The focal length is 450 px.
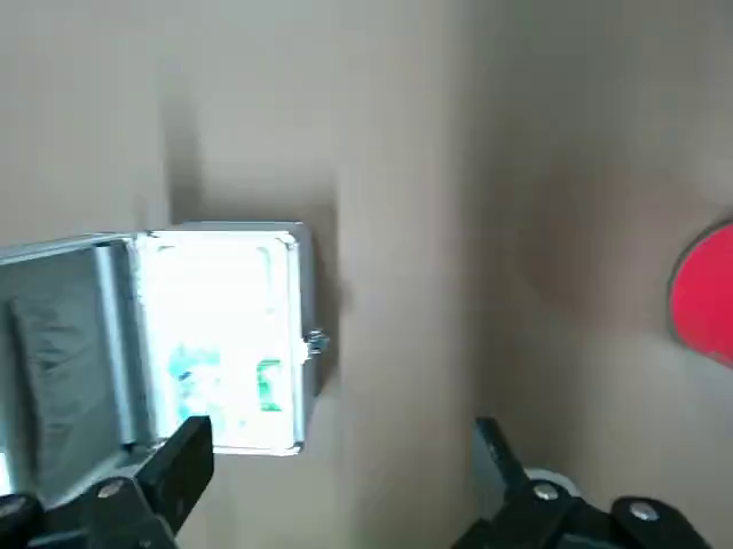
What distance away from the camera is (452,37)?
51.5 centimetres

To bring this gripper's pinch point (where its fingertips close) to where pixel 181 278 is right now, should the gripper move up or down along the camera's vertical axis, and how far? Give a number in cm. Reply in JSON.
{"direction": "up", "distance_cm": 5.3}

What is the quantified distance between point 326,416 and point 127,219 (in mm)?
376

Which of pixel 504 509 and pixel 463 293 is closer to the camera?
pixel 504 509

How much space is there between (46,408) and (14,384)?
46 millimetres

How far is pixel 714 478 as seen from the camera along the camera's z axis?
0.63 meters

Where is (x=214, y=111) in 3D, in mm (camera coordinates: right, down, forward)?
(-188, -208, 541)

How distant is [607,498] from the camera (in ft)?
2.10

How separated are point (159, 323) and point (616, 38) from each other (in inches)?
24.12

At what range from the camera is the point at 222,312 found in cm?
48.9

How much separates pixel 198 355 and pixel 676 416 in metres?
0.64

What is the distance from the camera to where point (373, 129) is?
0.54 meters

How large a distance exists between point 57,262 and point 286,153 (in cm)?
27.4

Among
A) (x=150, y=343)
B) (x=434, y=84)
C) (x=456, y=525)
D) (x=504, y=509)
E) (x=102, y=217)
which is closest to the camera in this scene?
(x=504, y=509)

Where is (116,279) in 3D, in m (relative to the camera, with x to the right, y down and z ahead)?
(-0.261, -0.001, 0.456)

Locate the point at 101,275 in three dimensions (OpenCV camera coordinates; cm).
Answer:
(-27.1, -0.6, 44.7)

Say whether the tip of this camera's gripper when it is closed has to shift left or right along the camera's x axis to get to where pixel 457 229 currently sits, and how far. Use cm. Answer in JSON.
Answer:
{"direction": "right", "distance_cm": 12.1}

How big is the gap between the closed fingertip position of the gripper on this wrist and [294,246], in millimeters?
318

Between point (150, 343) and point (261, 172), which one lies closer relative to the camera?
point (150, 343)

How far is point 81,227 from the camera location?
57.6 centimetres

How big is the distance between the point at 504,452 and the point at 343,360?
50.1cm

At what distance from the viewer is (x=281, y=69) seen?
528mm

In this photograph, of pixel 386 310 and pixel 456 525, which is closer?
pixel 386 310

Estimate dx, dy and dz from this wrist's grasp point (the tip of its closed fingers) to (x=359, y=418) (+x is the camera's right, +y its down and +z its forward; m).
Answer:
(-0.005, 0.143, 0.470)

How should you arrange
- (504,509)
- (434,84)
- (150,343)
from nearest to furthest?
(504,509) → (150,343) → (434,84)

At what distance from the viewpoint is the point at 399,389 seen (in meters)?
0.61

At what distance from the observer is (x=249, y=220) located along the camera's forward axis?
56.9 cm
